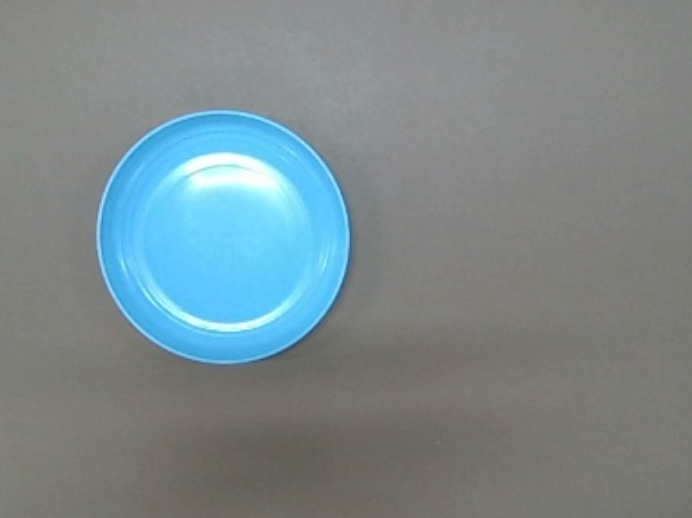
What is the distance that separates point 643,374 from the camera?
1.934ft

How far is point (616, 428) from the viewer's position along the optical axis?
0.593 m

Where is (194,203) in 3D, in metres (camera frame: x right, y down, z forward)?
(-0.121, -0.044, 0.556)

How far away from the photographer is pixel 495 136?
1.861 feet

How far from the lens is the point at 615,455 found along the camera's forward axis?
1.951ft

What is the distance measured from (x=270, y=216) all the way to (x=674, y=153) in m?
0.326

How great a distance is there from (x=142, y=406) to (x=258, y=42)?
31.1cm

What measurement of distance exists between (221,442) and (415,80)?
335 millimetres

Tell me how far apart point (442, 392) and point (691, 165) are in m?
0.269

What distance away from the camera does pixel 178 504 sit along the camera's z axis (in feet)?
1.917

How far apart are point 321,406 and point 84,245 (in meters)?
0.236

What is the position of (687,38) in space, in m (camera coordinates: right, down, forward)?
(0.266, -0.172, 0.566)

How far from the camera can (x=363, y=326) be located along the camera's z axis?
577mm

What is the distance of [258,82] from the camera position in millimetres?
556

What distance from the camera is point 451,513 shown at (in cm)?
59.4

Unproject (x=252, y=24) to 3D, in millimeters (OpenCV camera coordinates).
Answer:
(-74, -183, 552)

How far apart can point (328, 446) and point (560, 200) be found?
0.908ft

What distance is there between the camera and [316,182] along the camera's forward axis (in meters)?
0.551
